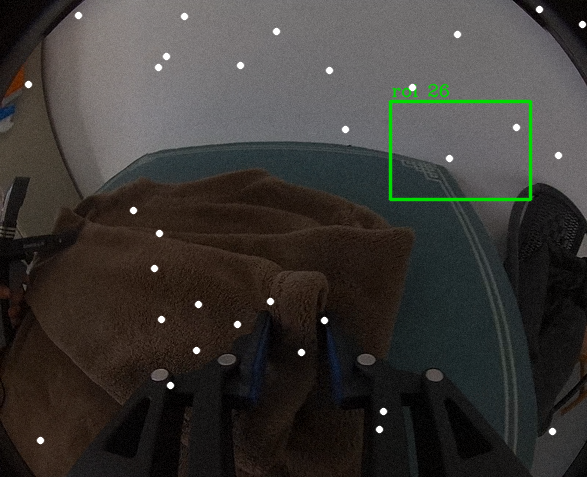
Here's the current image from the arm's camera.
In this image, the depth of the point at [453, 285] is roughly 174 millimeters.
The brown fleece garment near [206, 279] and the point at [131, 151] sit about 702 millimeters from each other.
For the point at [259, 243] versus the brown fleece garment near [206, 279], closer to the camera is the brown fleece garment near [206, 279].
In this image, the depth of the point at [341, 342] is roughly 83 millimeters.
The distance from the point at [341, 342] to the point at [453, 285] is 159 millimeters.
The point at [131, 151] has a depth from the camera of 526 millimeters.
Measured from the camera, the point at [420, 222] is 239 millimeters away.
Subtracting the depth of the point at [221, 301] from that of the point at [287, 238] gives 34 millimeters.
